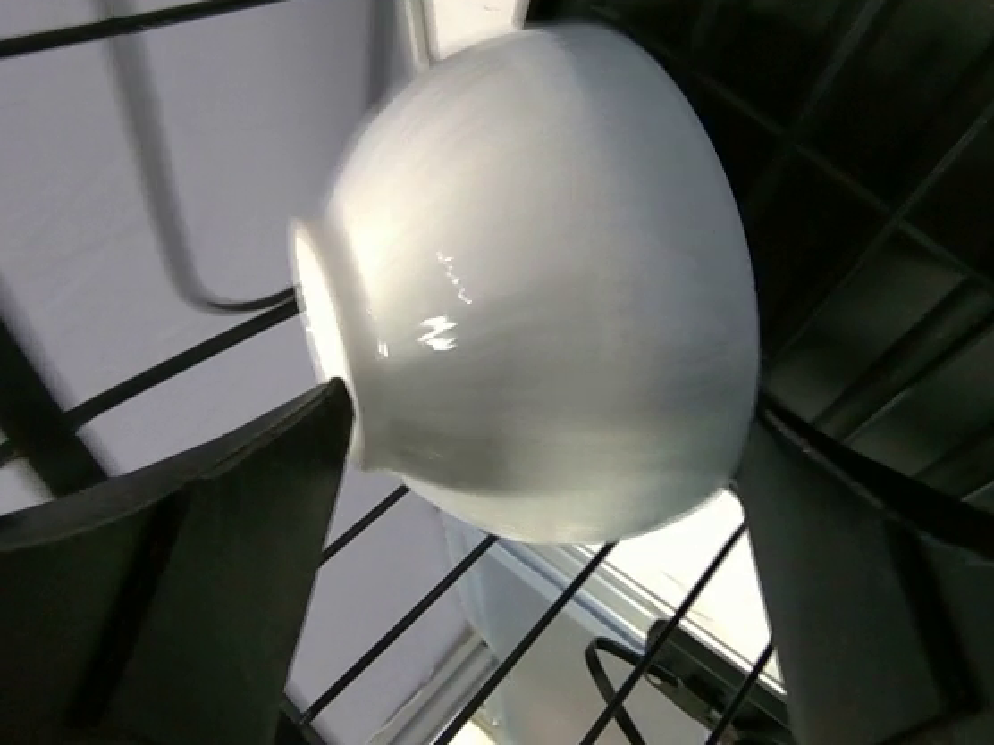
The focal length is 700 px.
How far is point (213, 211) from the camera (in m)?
0.299
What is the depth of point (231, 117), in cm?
28.7
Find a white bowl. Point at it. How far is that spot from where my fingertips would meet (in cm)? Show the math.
Where the fingertips would meet: pixel (541, 404), depth ≈ 14.9 cm
White bowl: pixel (522, 267), depth ≈ 12.0 cm
Ahead = object depth - fingertip depth = 12.0 - 14.9 = -2.9 cm
Right of the fingertips ≈ -0.2 cm
Down from the fingertips ≈ -2.7 cm
Distance = sqrt(ahead^2 + right^2 + down^2) = sqrt((-2.9)^2 + (-0.2)^2 + (-2.7)^2) = 4.0 cm
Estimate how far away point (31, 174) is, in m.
0.242
